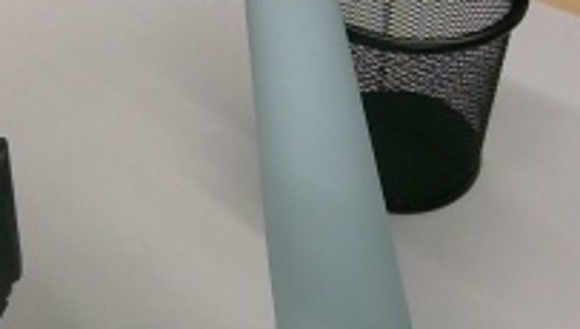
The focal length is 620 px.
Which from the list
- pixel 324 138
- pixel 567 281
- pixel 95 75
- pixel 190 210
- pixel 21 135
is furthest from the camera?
pixel 95 75

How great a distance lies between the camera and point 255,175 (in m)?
0.32

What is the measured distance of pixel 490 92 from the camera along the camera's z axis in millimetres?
262

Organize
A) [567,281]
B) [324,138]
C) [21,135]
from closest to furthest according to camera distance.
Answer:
[324,138] < [567,281] < [21,135]

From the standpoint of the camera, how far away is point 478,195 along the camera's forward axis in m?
0.30

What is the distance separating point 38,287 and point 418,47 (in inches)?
7.52

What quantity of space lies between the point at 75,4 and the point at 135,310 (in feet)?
0.85

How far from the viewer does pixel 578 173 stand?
30.9cm

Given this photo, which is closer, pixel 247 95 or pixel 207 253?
pixel 207 253

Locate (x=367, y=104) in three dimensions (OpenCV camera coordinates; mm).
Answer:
(31, -25, 253)

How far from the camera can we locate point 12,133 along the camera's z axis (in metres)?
0.34

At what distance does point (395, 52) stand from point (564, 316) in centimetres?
12.7

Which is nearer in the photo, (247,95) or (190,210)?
(190,210)

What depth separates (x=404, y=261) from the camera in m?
0.28

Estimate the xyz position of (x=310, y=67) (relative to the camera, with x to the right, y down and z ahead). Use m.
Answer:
(0.004, -0.020, 0.127)

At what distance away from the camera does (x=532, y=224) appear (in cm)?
28.9

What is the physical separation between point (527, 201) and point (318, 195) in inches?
7.94

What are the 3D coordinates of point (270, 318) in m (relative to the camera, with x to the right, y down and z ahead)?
(-0.009, 0.063, 0.261)

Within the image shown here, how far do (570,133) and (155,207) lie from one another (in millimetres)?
214

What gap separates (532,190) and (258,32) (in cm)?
21.4

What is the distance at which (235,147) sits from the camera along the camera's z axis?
329mm

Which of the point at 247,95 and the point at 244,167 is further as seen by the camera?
the point at 247,95

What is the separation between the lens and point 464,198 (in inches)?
11.83
